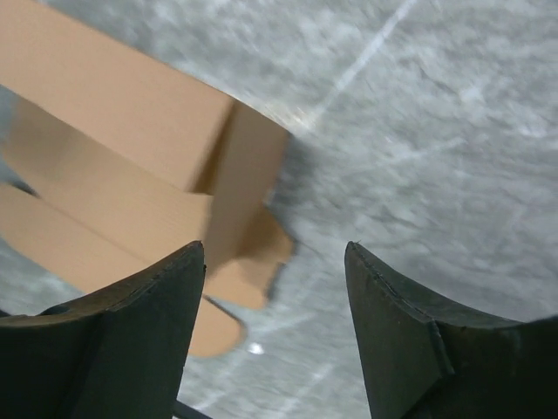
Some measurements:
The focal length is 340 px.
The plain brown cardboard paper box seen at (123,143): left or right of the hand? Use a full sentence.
Relative to my fingers, the plain brown cardboard paper box seen at (123,143) is on my left.

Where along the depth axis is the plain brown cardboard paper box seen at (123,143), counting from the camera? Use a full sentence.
From the lens, the plain brown cardboard paper box seen at (123,143) is about 16.5 cm away.

